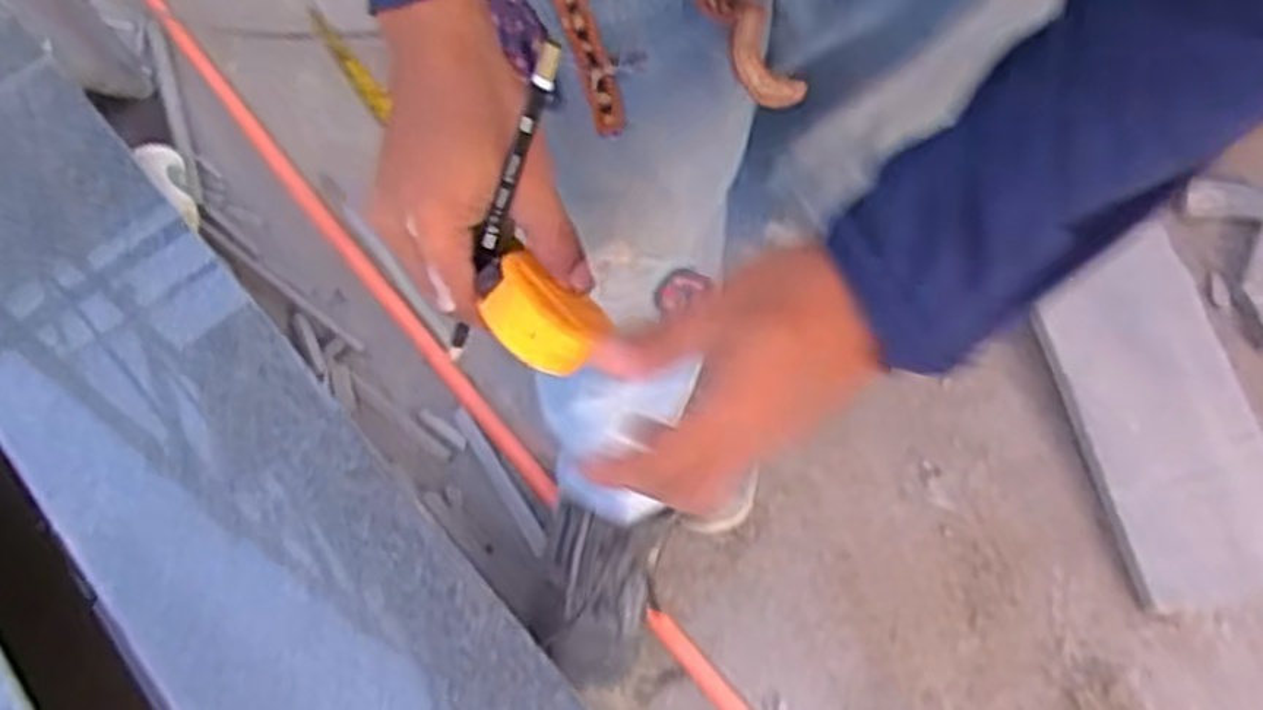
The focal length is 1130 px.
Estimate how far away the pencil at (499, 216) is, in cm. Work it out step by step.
Edge pixels: (552, 39), (455, 359)
Actual span across the line of sight ≈ 14.3 cm
Span in pixels = √((552 - 455)² + (359 - 39)²) = 334 px
Depth = focal length × actual span / span in pixels = 1130 × 14.3 / 334 = 48.4 cm
